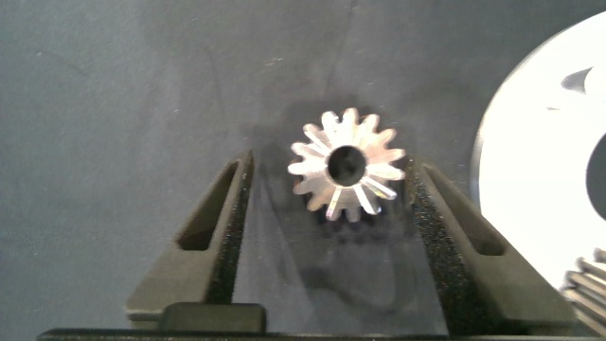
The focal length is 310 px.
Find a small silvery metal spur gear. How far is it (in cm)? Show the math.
Pixel: (346, 169)
Opposite edges: (344, 209), (348, 109)
Size in the image = √((348 − 344)² + (209 − 109)²) = 100 px
Real size ≈ 3.9 cm
Distance = focal length × real size ÷ size in the image = 310 × 3.9 ÷ 100 = 12.1 cm
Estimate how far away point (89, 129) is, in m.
0.137
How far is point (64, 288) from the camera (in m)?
0.147
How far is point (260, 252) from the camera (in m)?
0.144
